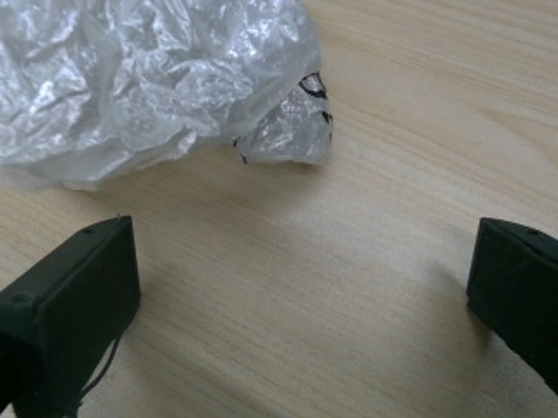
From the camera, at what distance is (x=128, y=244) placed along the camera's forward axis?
0.260ft

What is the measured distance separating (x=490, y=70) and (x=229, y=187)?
0.353 feet

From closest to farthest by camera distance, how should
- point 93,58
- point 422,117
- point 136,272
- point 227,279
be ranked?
point 93,58 → point 136,272 → point 227,279 → point 422,117

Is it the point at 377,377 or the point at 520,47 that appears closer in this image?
the point at 377,377

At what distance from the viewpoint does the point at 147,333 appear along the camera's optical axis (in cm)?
9.6

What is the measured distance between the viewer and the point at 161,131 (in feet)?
0.20

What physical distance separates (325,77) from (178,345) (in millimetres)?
103

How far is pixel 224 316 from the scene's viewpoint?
98mm

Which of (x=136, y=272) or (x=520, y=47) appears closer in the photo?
(x=136, y=272)

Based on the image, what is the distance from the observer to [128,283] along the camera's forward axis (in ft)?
0.26

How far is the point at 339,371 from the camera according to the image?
0.09 meters

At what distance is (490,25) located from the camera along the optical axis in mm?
154

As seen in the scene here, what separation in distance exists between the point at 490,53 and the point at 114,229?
0.490 ft

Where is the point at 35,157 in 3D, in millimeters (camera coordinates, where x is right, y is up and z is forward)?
(-37, 8, 57)

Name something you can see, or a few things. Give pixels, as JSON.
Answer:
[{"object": "crumpled clear plastic bag", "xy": [117, 82]}]

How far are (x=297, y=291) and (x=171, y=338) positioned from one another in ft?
0.11

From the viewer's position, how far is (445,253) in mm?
108

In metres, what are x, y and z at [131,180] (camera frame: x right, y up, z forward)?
(-0.046, 0.009, 0.117)
